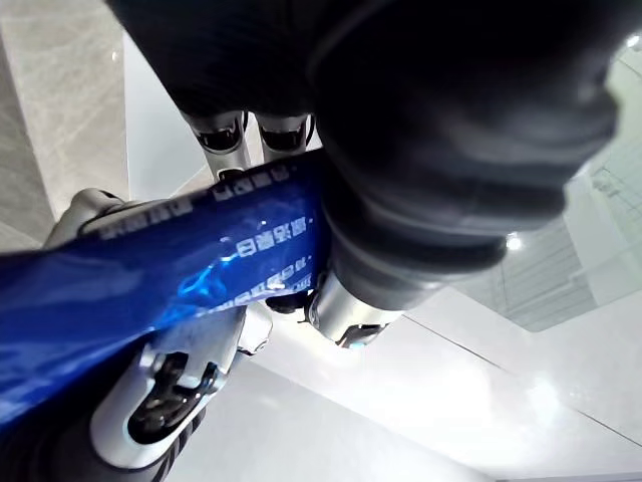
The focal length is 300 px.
The z-distance from the camera to the surface at (210,394) is 8.4cm.
Measured from the camera, the surface at (223,245) is 7.2cm away.
The distance of the surface at (92,246) from the surface at (259,256) is about 3.5cm.
